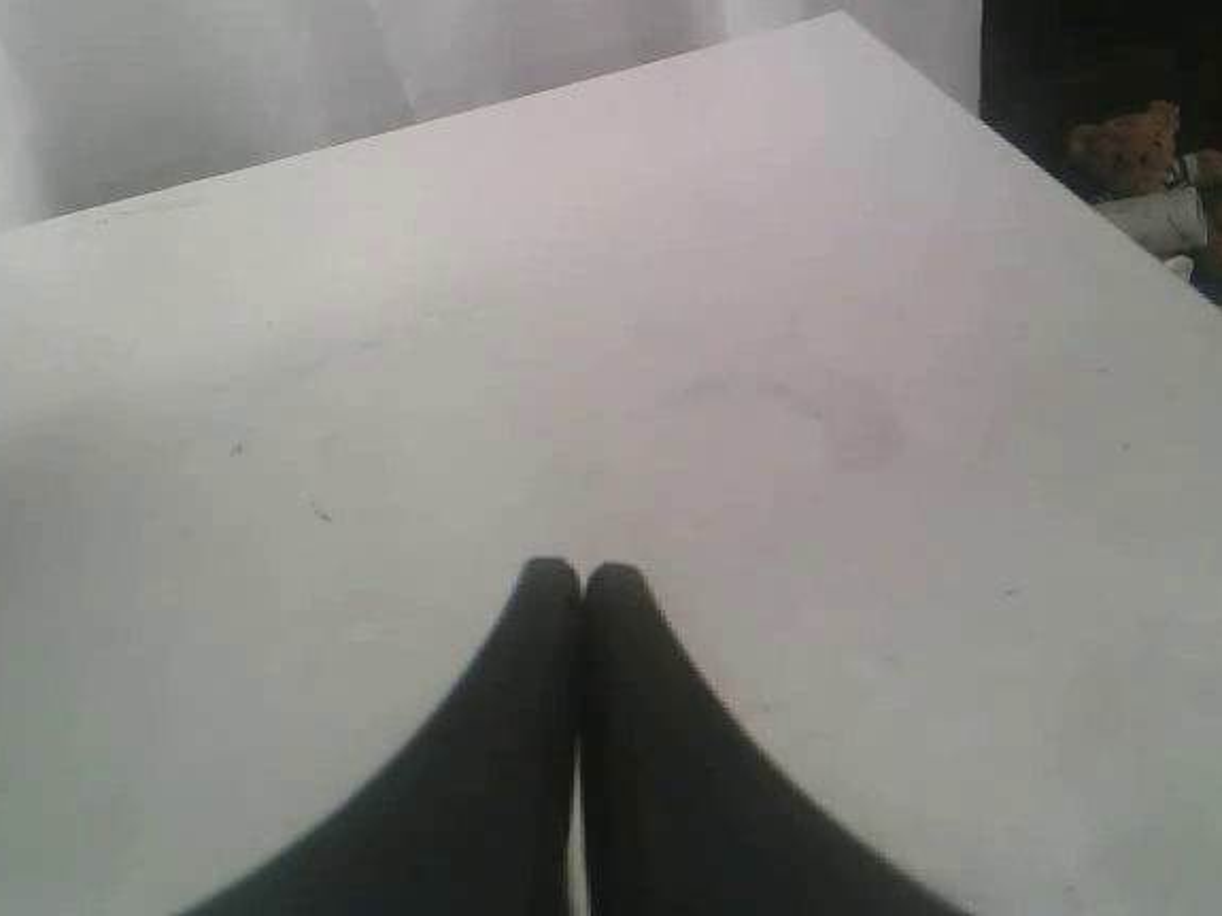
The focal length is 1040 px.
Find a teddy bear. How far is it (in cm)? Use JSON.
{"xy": [1127, 151], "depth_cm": 144.6}
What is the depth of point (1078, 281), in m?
0.42
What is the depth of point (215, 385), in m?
0.49
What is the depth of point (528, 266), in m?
0.52
